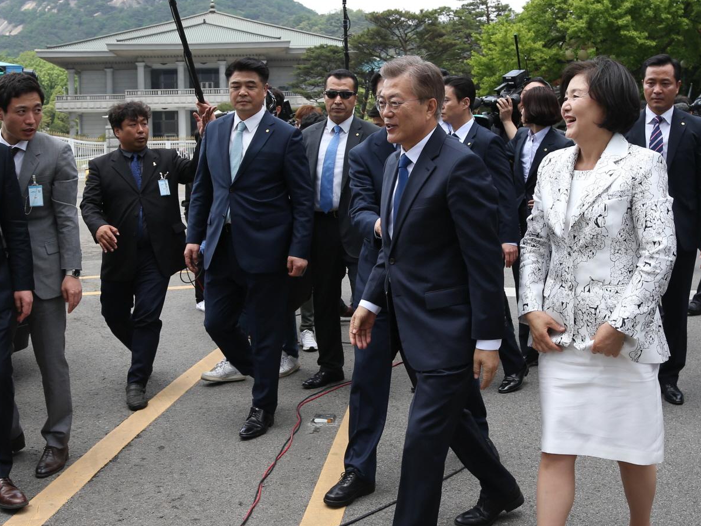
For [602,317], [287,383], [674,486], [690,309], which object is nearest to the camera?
[602,317]

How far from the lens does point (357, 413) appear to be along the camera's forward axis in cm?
386

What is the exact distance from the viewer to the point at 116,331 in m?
5.70

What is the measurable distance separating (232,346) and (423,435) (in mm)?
2418

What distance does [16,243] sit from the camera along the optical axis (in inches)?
162

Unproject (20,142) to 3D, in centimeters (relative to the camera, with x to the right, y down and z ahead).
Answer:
(-177, -65, 447)

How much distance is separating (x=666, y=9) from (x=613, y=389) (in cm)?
3074

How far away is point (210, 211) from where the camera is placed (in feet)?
17.0

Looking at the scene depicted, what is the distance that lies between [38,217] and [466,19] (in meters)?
48.7

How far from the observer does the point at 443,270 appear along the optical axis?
3051 mm

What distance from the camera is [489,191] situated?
3.01m

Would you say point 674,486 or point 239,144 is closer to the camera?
point 674,486

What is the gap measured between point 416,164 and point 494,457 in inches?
49.7

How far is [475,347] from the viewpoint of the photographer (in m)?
3.01

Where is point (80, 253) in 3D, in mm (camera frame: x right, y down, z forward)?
(-1435, -48, 4427)

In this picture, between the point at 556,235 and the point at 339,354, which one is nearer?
the point at 556,235

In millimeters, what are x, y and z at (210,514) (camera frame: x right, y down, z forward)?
(-624, 1120, 3759)

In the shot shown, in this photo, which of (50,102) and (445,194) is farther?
(50,102)

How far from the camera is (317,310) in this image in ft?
19.5

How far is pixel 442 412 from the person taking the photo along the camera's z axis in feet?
9.82

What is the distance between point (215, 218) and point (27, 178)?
43.0 inches

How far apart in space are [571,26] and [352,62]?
49.7ft

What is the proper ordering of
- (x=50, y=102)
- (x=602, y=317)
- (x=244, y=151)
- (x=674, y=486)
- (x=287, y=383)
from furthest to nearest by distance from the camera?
(x=50, y=102), (x=287, y=383), (x=244, y=151), (x=674, y=486), (x=602, y=317)
